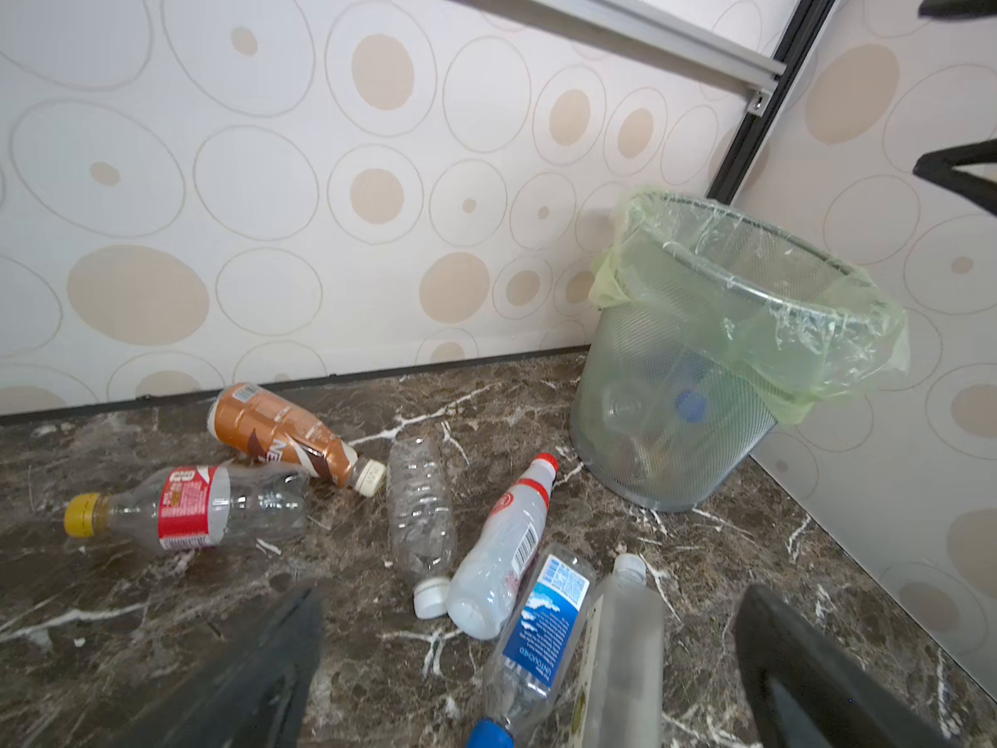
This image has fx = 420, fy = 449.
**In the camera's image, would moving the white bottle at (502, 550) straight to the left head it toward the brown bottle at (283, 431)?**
Yes

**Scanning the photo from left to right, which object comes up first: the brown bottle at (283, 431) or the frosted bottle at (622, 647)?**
The brown bottle

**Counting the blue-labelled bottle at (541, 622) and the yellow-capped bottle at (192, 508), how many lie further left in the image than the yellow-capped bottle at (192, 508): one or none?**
None

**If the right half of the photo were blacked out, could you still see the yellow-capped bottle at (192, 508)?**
Yes

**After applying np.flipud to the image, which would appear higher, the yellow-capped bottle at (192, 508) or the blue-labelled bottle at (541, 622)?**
The blue-labelled bottle

